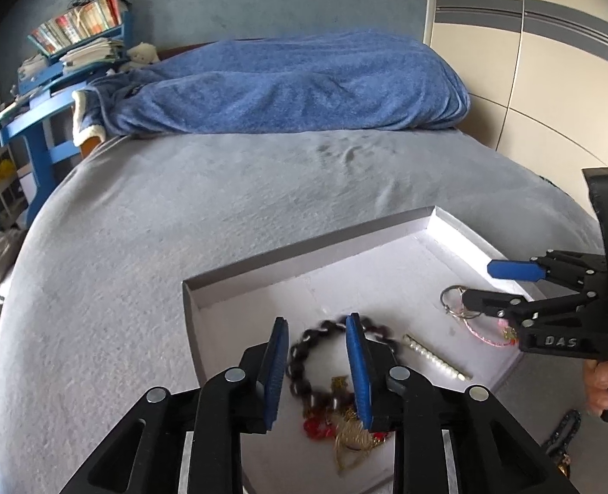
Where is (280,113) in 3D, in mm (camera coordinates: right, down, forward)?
(-73, -399, 722)

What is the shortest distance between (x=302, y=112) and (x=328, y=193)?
47.8cm

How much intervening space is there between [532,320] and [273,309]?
196 mm

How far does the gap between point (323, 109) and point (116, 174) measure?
60.3 centimetres

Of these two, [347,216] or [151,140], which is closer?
[347,216]

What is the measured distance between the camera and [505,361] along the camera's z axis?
0.168m

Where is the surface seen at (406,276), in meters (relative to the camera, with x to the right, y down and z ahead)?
(0.103, 0.029, 0.251)

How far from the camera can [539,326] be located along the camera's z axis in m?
0.103

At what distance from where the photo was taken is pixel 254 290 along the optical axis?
0.235 metres

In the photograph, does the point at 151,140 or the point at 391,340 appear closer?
the point at 391,340

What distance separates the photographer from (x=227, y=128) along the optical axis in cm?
70.3

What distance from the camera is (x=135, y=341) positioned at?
18.5cm

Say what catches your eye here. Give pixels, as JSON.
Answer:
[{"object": "wardrobe", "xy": [556, 60]}, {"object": "black bead bracelet", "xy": [314, 367]}]

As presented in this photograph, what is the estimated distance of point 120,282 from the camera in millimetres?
236

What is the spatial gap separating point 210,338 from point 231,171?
329mm

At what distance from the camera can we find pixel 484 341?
18.7 cm

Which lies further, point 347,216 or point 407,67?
point 407,67

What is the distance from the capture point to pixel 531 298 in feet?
0.624
